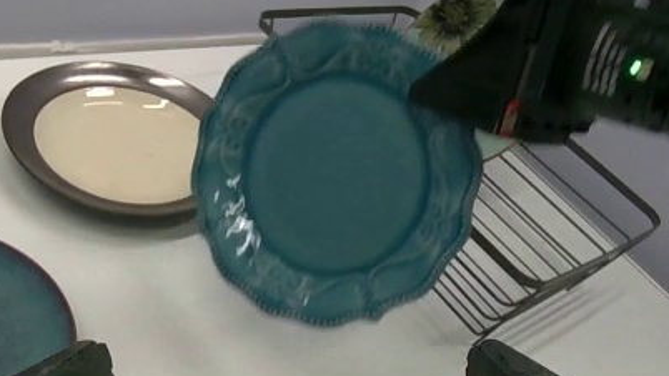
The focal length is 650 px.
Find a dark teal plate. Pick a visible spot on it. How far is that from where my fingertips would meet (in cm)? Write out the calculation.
Where the fingertips would meet: at (288, 346), depth ≈ 14.9 cm
Dark teal plate: at (333, 187), depth ≈ 43.7 cm
Ahead = object depth - fingertip depth = 43.7 - 14.9 = 28.8 cm
Right of the fingertips ≈ 1.9 cm
Down from the fingertips ≈ -7.6 cm
Straight-line distance = sqrt(ahead^2 + right^2 + down^2) = sqrt(28.8^2 + 1.9^2 + (-7.6)^2) = 29.8 cm
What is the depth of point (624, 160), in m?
0.823
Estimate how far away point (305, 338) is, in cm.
53.8
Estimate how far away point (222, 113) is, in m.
0.452
